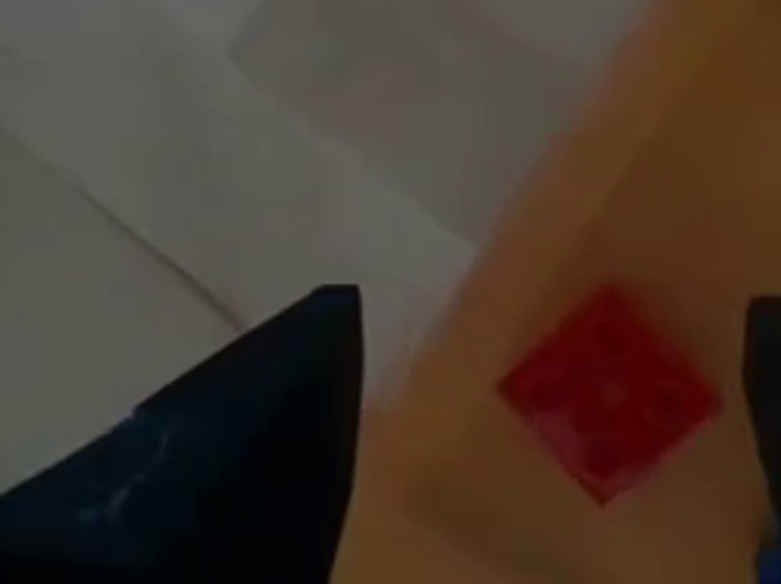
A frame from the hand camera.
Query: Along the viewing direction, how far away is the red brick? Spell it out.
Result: Eight inches.
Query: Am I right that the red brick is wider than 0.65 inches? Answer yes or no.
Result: Yes.
